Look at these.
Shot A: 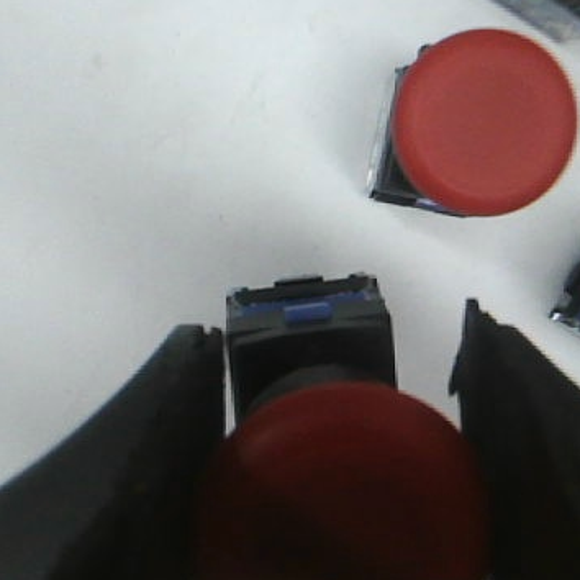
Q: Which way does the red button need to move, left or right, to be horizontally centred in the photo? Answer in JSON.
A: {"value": "left"}
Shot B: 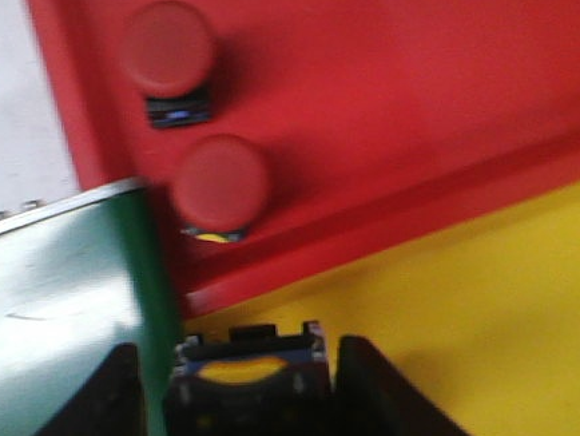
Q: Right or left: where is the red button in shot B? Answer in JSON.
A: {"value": "left"}
